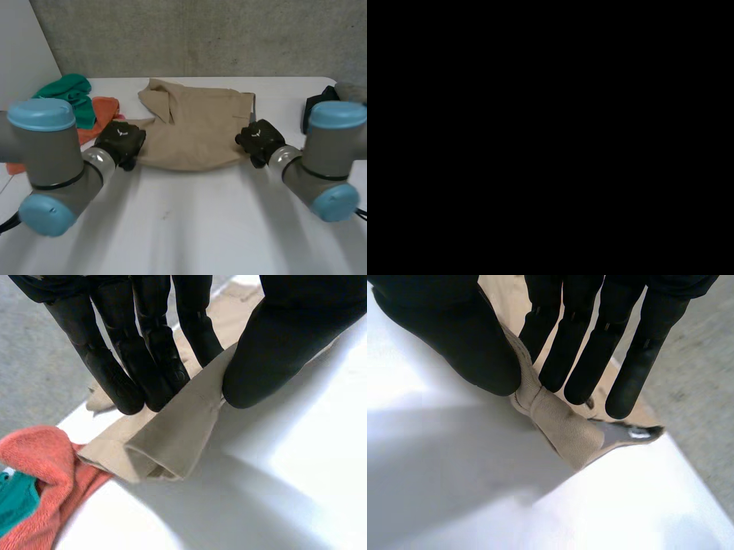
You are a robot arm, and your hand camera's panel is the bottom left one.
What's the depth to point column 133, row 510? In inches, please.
I'd say 9.0 in.
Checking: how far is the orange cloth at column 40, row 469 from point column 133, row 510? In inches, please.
Around 4.7 in.
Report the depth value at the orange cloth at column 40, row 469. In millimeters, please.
Close to 253 mm.
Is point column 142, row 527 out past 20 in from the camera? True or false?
False
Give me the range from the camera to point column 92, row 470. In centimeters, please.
I'd estimate 28.9 cm.
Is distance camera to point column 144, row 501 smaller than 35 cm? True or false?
True
